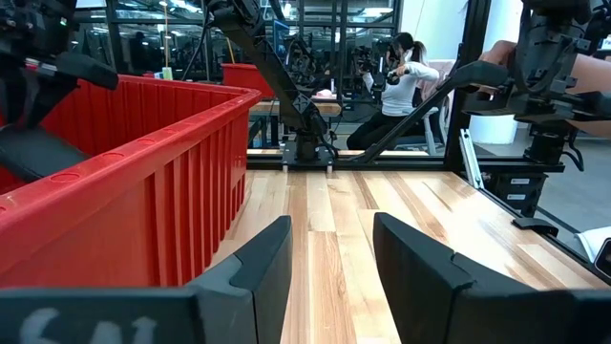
The camera sees the point at (110,107) at a depth of 567 millimeters.
The camera sees the point at (266,186) at a depth of 683 millimeters.
The camera sees the point at (278,306) at a depth of 80 millimeters.
The camera sees the point at (218,258) at a depth of 426 millimeters.
The camera sees the point at (472,181) at a depth of 705 millimeters.
The camera sees the point at (539,241) at a depth of 481 millimeters.
The estimated depth of the point at (588,267) from the camera is 414 millimeters.
Between the point at (539,241) and the point at (266,186), the distance is 504 millimeters.
